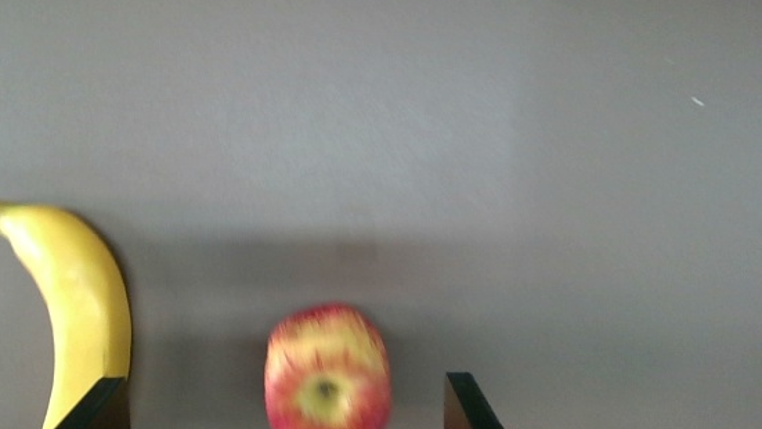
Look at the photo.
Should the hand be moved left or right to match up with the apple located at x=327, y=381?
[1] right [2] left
1

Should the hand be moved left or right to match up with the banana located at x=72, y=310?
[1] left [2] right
1

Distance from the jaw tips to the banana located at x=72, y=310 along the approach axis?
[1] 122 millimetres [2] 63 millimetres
1

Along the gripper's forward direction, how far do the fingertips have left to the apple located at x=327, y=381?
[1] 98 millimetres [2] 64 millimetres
1

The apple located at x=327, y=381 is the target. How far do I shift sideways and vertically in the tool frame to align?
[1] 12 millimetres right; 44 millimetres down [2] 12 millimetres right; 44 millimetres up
1

